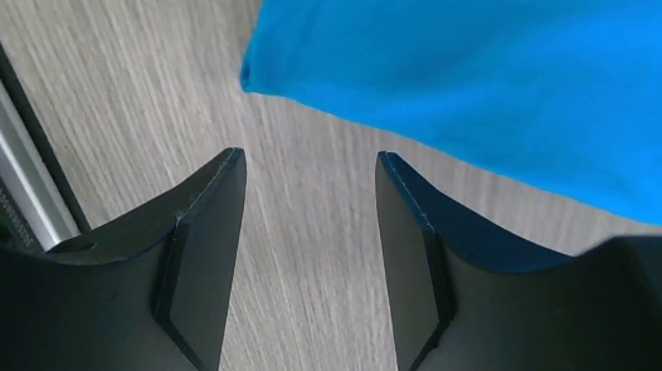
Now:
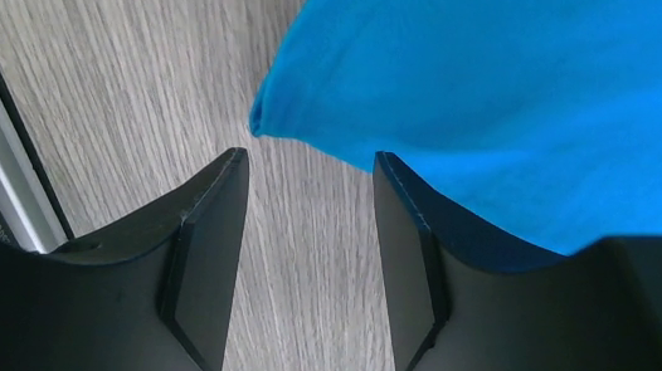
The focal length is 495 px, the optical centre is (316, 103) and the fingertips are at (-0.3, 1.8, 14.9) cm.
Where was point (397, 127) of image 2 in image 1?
[373, 73]
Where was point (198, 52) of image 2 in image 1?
[188, 24]
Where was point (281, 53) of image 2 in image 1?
[262, 15]
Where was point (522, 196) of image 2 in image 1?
[502, 123]
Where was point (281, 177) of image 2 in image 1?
[273, 137]
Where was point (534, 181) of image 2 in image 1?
[510, 109]
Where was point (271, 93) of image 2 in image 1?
[256, 53]
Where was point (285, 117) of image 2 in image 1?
[271, 74]
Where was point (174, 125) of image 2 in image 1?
[172, 97]
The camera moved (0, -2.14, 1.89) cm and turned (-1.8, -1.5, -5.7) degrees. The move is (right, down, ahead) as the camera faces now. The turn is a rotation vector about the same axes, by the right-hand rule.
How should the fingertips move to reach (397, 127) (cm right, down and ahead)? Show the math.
In image 1: (373, 73)
Lens distortion: small
With the camera's turn undone = (373, 73) rotated by (1.8, 1.5, 5.7) degrees = (390, 64)
Shift in y = 64 - 127 = -63 px
Pixels from centre = 64 - 103 = -39 px
Depth = (focal length × move down - pixels from centre × move ahead) / shift = (495 × (-2.14) - (-39) × 1.89) / (-63) = (-1059.3 - (-73.71)) / (-63) = -985.59 / (-63) = 15.6 cm
Right of the camera = (x - centre x) × depth / focal length = (397 - 316) × 15.6 / 495 = 2.6 cm
Down from the camera = (y - centre y) × depth / focal length = (127 - 103) × 15.6 / 495 = 0.8 cm
Offset = (right, down, depth) - fingertips = (2.6, 0.8, 15.6) - (-0.3, 1.8, 14.9) = (2.9, -1.0, 0.7) cm
Is that point where the fingertips would close? maybe
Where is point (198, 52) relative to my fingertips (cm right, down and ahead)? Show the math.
In image 1: (188, 24)
Lens distortion: small
With the camera's turn undone = (188, 24) rotated by (1.8, 1.5, 5.7) degrees = (210, -3)
Shift in y = -3 - 52 = -55 px
Pixels from centre = -3 - 103 = -106 px
Depth = (focal length × move down - pixels from centre × move ahead) / shift = (495 × (-2.14) - (-106) × 1.89) / (-55) = (-1059.3 - (-200.34)) / (-55) = -858.96 / (-55) = 15.6 cm
Right of the camera = (x - centre x) × depth / focal length = (198 - 316) × 15.6 / 495 = -3.7 cm
Down from the camera = (y - centre y) × depth / focal length = (52 - 103) × 15.6 / 495 = -1.6 cm
Offset = (right, down, depth) - fingertips = (-3.7, -1.6, 15.6) - (-0.3, 1.8, 14.9) = (-3.4, -3.4, 0.7) cm
Is that point where the fingertips would close? no
